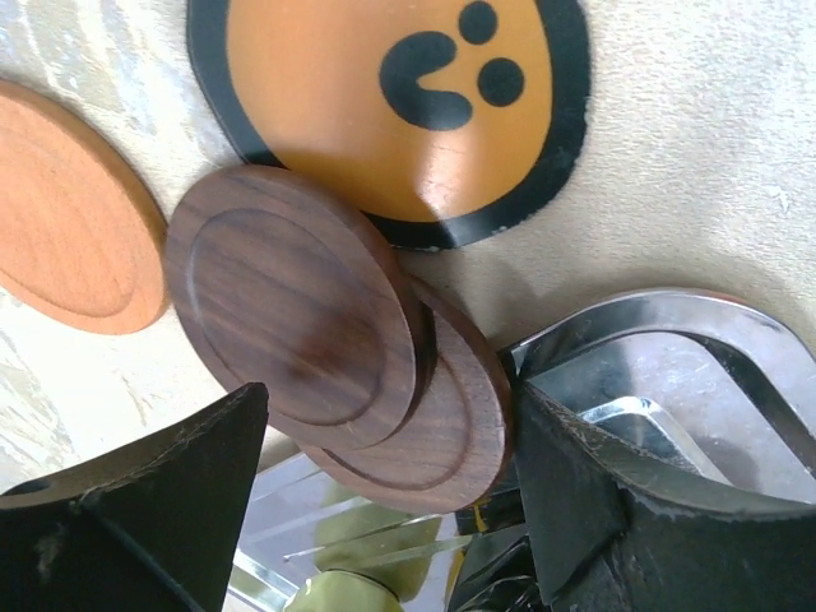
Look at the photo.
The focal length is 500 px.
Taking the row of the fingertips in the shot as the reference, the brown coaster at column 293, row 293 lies above it.
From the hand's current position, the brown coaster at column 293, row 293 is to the left.
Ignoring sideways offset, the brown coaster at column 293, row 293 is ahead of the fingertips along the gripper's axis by 1 cm.
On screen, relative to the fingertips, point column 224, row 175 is higher.
